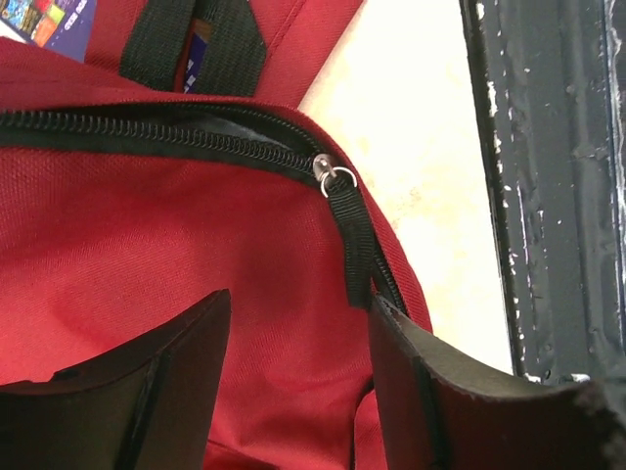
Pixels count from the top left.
**Question:** Left or right: which way must the jaws travel to line up with the dark table rail located at [549, 197]?
**Answer:** Right.

**Question:** Along the approach vector, what's the offset from the TCP to the dark table rail located at [549, 197], in centimetres? Round it. Don't use digits.
**Answer:** Eight centimetres.

